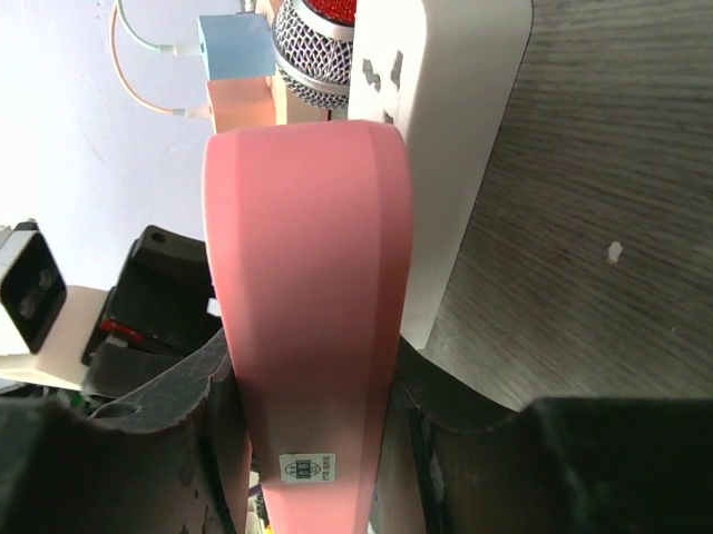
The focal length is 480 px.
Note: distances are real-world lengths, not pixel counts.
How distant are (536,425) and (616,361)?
0.097 meters

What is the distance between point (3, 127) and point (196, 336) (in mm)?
557

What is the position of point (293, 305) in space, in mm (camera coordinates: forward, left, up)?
(80, 11, -6)

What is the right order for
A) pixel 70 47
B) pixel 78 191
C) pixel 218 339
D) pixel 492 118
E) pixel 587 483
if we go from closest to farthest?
pixel 587 483 < pixel 218 339 < pixel 492 118 < pixel 70 47 < pixel 78 191

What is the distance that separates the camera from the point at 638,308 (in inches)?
4.44

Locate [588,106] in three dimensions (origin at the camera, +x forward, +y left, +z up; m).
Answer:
(0.116, -0.054, 0.038)

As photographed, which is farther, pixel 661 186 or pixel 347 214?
pixel 661 186

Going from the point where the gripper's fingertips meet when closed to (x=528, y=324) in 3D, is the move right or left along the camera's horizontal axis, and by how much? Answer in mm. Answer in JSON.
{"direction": "right", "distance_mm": 65}

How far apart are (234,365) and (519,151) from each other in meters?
0.101

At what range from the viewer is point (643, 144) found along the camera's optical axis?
0.104 metres

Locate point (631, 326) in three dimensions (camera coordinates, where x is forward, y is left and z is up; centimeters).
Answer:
(11.6, -6.4, -1.4)

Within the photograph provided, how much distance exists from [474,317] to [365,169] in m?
0.121

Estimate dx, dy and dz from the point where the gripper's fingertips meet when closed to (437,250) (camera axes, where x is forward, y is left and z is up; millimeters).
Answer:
(29, -42, 23)

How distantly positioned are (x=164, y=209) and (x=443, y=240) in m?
0.627

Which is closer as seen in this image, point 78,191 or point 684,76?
point 684,76

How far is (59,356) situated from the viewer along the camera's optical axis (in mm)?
216

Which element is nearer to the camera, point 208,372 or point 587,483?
point 587,483

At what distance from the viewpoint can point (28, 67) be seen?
1.900 feet

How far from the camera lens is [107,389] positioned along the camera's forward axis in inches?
7.09

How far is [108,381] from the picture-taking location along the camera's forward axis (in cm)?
18.3

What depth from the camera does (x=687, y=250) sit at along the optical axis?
0.099m

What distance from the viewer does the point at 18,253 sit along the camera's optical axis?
0.191m

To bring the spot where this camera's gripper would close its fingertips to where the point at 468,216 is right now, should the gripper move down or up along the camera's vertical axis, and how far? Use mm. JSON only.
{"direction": "up", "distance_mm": 35}

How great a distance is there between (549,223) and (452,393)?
7.1cm

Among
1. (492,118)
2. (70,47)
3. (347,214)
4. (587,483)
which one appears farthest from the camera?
(70,47)

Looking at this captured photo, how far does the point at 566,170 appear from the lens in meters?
0.126

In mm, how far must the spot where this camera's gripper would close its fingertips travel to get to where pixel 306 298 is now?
71
